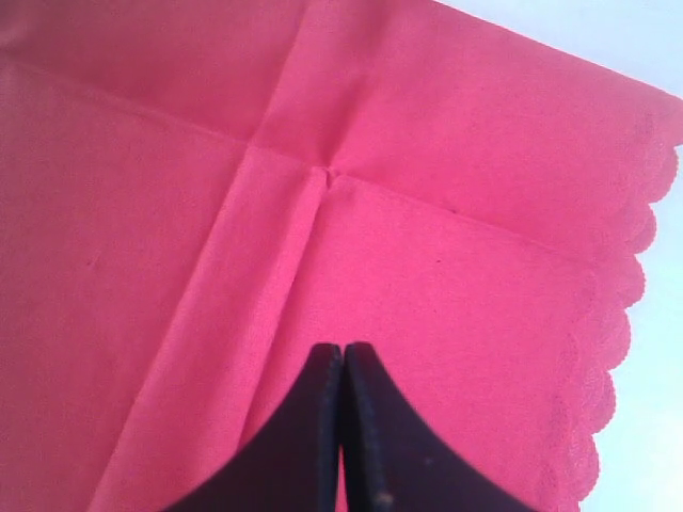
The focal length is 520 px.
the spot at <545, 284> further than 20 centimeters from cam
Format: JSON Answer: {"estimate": true}
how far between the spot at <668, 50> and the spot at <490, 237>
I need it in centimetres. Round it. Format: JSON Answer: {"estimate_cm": 18}
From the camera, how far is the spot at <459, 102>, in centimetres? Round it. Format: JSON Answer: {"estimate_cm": 32}
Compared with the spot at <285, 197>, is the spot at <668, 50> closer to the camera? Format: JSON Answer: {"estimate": false}
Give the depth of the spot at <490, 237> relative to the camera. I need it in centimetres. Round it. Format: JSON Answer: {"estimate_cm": 31}
